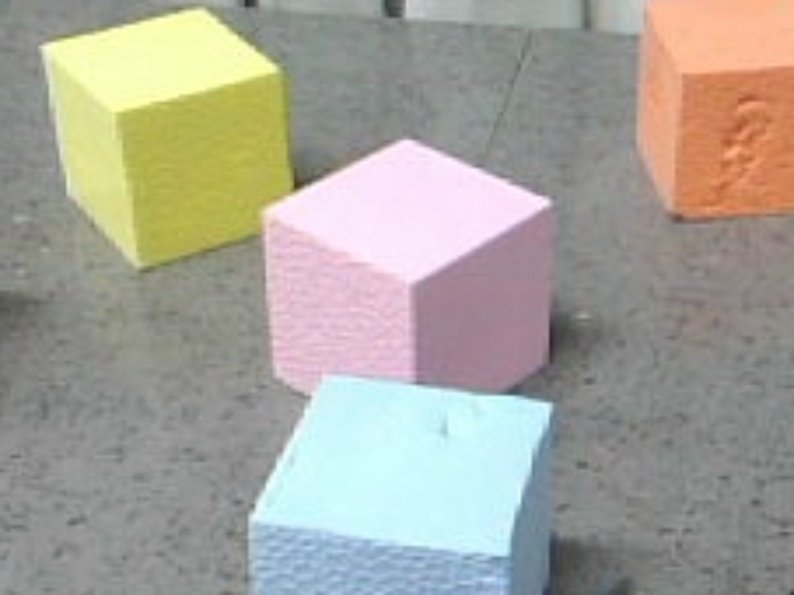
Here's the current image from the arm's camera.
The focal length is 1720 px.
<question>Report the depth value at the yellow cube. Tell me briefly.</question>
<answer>The camera depth at the yellow cube is 22.0 inches.</answer>
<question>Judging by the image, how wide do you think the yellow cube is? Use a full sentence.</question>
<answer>A grasp on the yellow cube requires a jaw opening of about 3.1 inches.</answer>
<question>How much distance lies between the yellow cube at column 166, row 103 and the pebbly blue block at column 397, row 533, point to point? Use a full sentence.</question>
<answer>The actual distance between the yellow cube at column 166, row 103 and the pebbly blue block at column 397, row 533 is close to 9.1 inches.</answer>
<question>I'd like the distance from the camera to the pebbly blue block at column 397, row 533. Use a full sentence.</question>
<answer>The camera depth at the pebbly blue block at column 397, row 533 is 15.1 inches.</answer>
